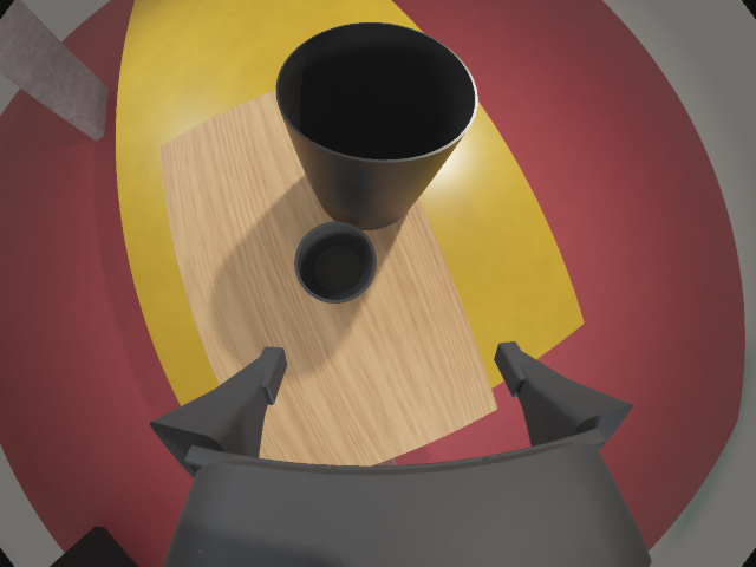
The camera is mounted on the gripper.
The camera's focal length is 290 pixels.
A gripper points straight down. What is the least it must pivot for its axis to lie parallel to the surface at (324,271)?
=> ~90°
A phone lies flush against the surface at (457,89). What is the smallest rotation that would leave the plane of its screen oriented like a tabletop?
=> ~90°
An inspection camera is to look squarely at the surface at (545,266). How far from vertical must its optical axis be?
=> ~0°
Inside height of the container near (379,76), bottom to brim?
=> ~170 mm
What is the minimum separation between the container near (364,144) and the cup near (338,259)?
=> ~7 mm
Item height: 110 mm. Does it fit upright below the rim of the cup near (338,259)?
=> Nope
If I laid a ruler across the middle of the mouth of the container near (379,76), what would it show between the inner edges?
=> ~125 mm
